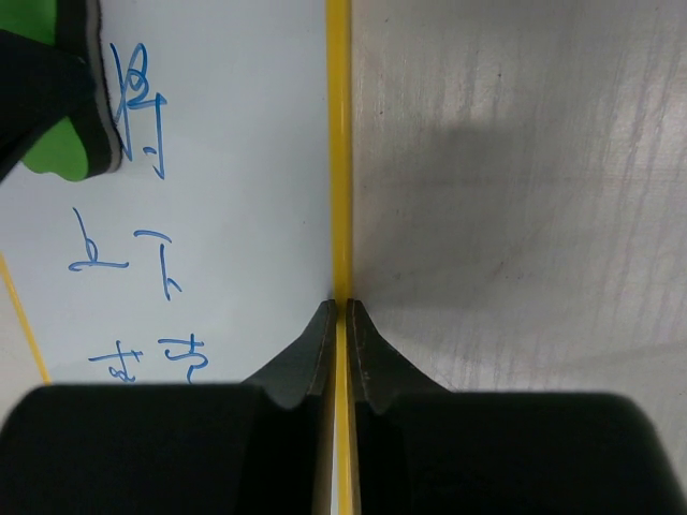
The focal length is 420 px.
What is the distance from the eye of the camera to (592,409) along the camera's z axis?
3.2 cm

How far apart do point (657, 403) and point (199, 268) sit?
6.71 inches

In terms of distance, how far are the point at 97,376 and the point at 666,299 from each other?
276 mm

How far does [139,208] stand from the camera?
17.8cm

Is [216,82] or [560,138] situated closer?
[560,138]

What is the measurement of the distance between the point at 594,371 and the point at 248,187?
0.129 m

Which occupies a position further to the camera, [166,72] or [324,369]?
[166,72]

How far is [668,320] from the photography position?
0.114 m

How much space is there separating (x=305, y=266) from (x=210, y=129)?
59mm

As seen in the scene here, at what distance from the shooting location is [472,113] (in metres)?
0.114

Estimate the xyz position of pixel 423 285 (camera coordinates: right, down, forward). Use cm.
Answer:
(2.6, 0.8, 13.9)

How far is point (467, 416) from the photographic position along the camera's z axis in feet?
0.104

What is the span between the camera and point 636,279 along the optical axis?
0.114 meters

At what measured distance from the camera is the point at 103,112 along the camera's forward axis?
145 millimetres

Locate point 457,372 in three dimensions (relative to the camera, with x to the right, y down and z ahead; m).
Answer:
(0.040, 0.039, 0.147)

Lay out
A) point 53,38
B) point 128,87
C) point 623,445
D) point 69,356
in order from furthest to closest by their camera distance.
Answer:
1. point 69,356
2. point 128,87
3. point 53,38
4. point 623,445

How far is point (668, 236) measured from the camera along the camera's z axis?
10.7cm

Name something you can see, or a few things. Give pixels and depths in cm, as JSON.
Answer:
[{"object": "eraser", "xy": [64, 138], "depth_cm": 14.3}]
